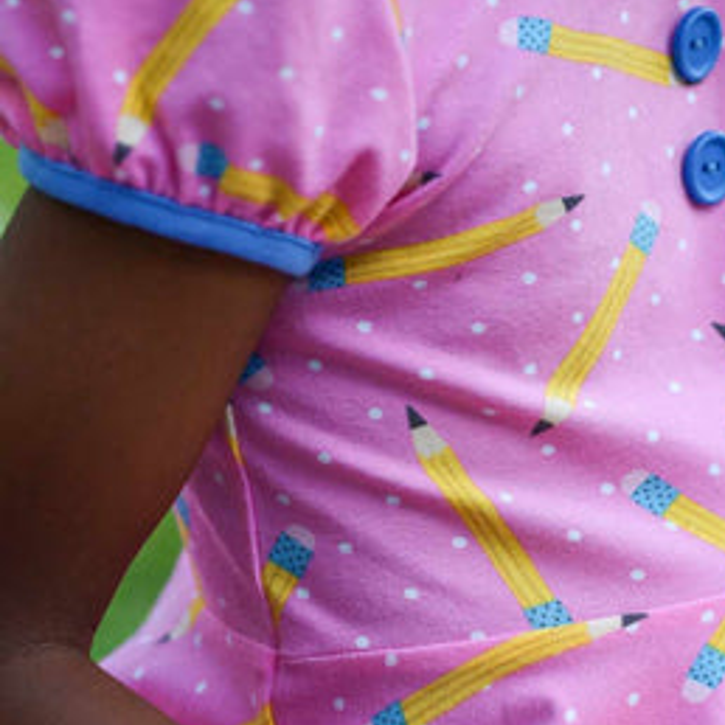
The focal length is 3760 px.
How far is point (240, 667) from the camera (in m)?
1.02
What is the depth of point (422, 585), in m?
0.98
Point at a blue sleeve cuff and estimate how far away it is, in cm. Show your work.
Location: (170, 217)
Opposite edges: (21, 170), (313, 262)
Apparent size = √((313 - 21)² + (262 - 170)²) = 306 px
Actual size ≈ 7.5 cm
Depth = focal length · actual size / apparent size = 3760 · 7.5 / 306 = 92.2 cm
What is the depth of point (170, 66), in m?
0.91
